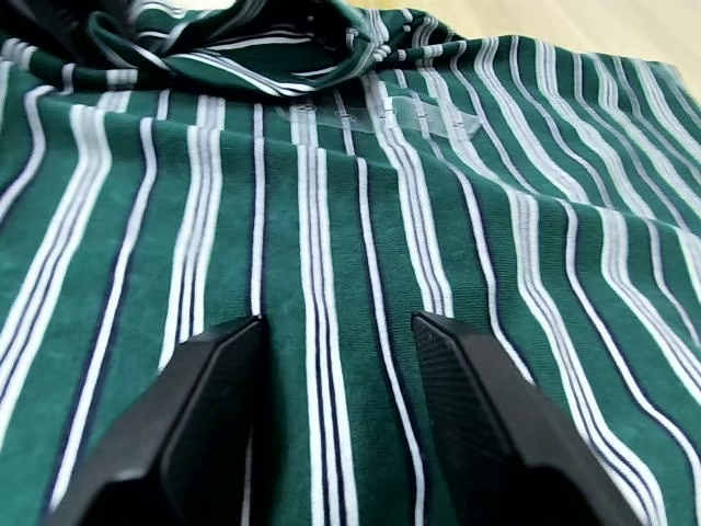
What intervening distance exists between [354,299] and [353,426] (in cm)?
3.7

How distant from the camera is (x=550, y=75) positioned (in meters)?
0.203

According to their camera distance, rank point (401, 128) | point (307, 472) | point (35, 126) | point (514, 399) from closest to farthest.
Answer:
1. point (514, 399)
2. point (307, 472)
3. point (35, 126)
4. point (401, 128)

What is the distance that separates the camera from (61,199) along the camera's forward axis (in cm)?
10.7

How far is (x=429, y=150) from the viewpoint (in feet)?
0.525

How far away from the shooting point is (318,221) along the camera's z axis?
0.118 metres

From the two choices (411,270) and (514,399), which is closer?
(514,399)

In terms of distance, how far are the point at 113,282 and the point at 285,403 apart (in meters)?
0.060

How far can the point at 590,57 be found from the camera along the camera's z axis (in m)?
0.217

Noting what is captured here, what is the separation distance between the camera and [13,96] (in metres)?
0.115

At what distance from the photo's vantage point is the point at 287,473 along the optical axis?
8.2 centimetres

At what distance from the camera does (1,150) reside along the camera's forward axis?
10.9 centimetres

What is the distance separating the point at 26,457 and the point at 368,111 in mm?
176

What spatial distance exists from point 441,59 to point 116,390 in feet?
0.710

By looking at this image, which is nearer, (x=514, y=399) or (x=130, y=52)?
(x=514, y=399)

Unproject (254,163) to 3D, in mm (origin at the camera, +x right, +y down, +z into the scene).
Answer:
(-35, -45, 124)

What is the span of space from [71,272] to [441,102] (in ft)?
0.583

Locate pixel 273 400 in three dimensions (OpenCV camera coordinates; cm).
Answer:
(-2.1, 3.2, 9.1)

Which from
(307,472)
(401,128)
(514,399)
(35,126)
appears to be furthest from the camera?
(401,128)

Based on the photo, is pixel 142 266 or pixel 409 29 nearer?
pixel 142 266

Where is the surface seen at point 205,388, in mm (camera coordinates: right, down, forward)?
(-27, 20, 63)

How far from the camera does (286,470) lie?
0.082m

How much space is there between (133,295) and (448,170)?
0.119 meters
